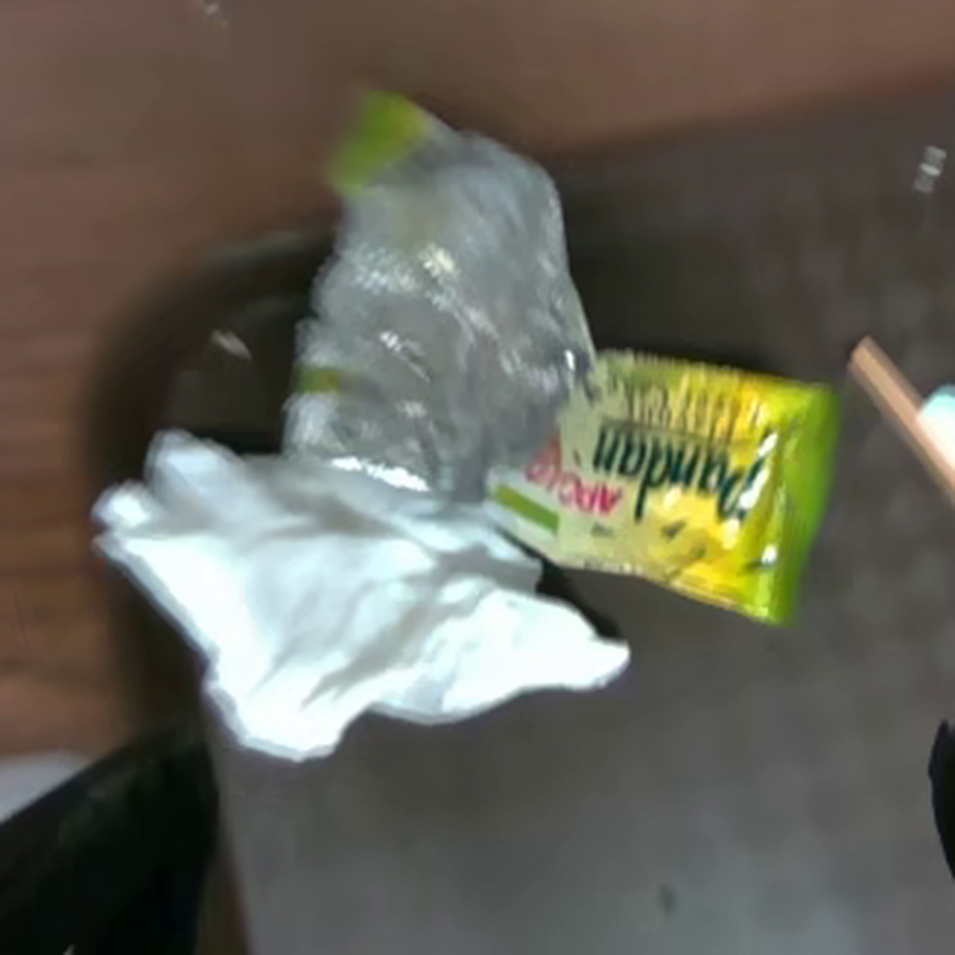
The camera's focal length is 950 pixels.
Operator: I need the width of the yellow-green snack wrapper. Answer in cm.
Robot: 7.0 centimetres
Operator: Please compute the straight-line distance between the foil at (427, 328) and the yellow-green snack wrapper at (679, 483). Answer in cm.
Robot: 6.9 centimetres
